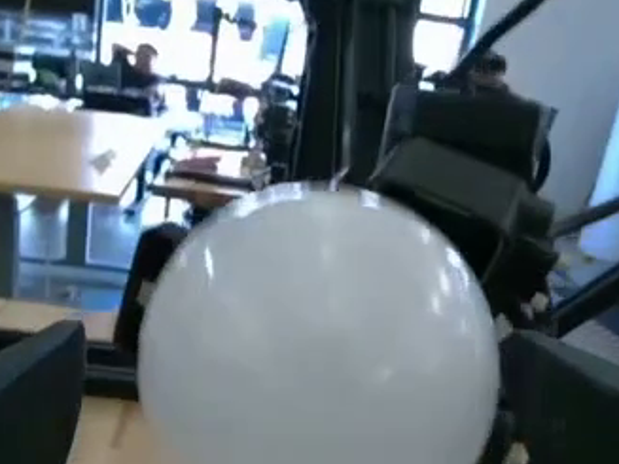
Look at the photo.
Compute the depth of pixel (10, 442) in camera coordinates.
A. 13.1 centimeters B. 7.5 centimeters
B
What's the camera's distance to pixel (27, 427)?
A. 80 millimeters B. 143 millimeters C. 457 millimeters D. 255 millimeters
A
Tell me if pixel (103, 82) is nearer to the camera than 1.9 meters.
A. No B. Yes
A
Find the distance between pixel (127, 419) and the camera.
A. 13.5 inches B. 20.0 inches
B
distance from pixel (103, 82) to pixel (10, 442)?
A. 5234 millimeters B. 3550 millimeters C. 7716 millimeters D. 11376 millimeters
B
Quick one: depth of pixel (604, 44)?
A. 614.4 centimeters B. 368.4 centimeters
B
